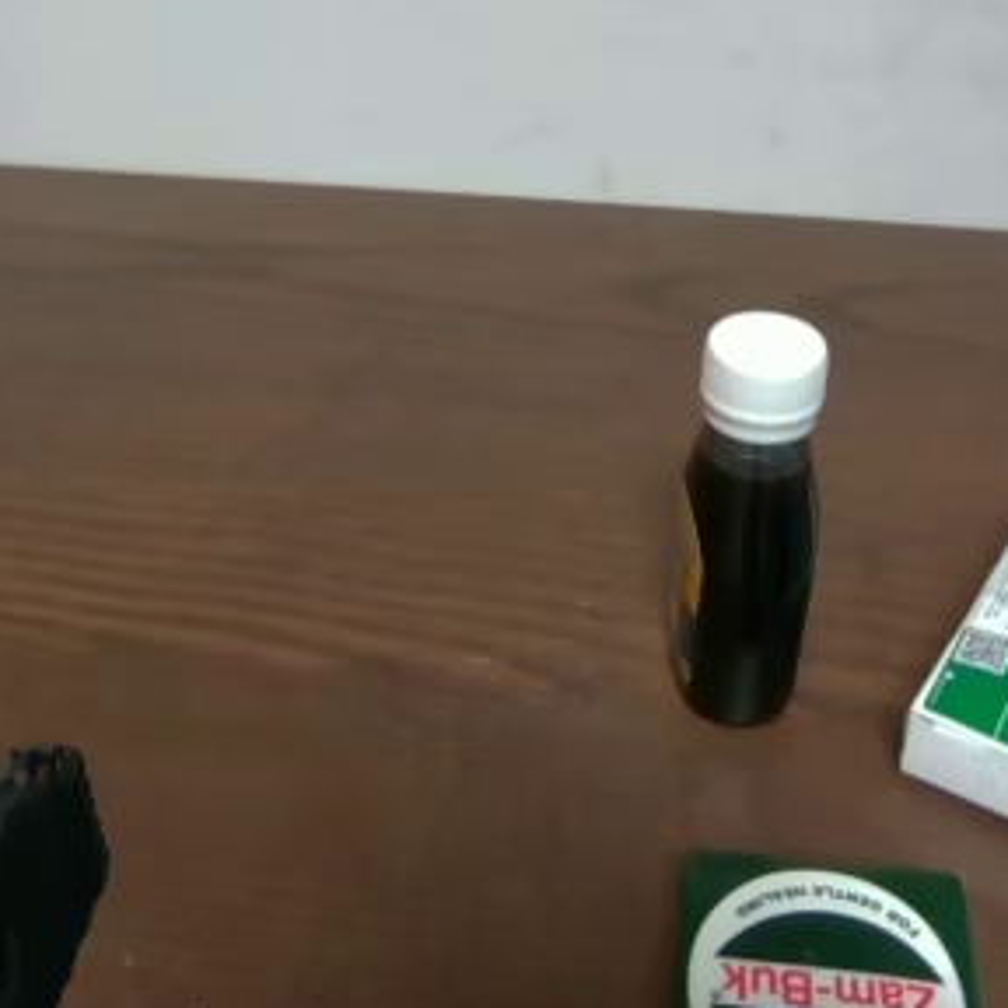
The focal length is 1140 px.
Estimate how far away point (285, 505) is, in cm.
39.2
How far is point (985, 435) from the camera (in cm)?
44.0
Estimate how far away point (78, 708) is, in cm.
31.4
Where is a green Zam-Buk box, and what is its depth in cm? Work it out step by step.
Position in the image: (817, 939)
Endpoints: (684, 938), (971, 938)
Size in the image = 971 - 684 = 287 px
Actual size: about 6.1 cm
Distance = focal length * actual size / size in the image = 1140 * 6.1 / 287 = 24.2 cm
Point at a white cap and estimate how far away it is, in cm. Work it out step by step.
Position in the image: (761, 351)
Endpoints: (756, 443), (771, 314)
Size in the image = sqrt((771 - 756)^2 + (443 - 314)^2) = 130 px
Actual size: about 3.2 cm
Distance = focal length * actual size / size in the image = 1140 * 3.2 / 130 = 28.1 cm
